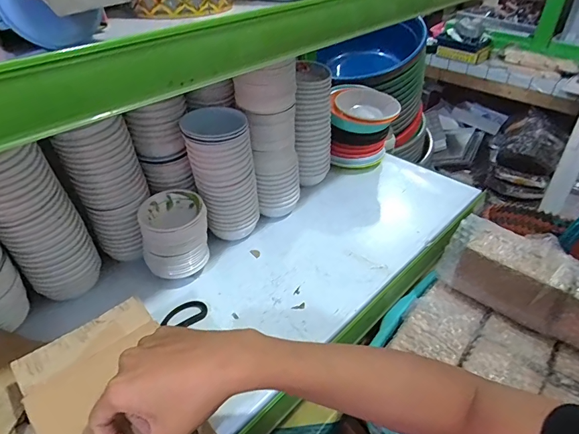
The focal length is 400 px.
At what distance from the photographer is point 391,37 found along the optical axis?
1.048 metres

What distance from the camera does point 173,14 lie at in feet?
1.096

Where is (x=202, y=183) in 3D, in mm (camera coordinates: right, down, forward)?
(-125, -49, 571)

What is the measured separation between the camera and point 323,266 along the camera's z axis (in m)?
0.605

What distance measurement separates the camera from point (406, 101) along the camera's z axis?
113.1cm

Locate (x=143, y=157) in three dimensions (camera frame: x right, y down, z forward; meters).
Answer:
(-0.202, -0.083, 0.549)

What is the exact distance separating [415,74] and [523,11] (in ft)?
4.175

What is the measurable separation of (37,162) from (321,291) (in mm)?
390

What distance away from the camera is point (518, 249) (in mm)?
552

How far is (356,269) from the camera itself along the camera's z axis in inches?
23.64

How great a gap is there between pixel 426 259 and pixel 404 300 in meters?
0.084

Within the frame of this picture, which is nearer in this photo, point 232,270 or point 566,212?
point 232,270

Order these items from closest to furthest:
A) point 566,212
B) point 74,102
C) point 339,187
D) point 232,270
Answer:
point 74,102
point 232,270
point 339,187
point 566,212

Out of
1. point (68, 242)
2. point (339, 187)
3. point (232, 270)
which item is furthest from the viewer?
point (339, 187)

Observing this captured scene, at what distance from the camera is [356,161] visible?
803 millimetres

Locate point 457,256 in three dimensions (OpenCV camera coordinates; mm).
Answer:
(247, 58, 584)

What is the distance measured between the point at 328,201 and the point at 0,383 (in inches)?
21.59

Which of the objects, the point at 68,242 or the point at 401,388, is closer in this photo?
the point at 401,388

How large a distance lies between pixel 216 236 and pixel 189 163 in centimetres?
12.8

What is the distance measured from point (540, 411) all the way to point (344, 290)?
0.947ft

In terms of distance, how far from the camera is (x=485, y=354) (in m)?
0.504

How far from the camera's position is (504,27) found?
200.8 centimetres

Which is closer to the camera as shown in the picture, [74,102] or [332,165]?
[74,102]
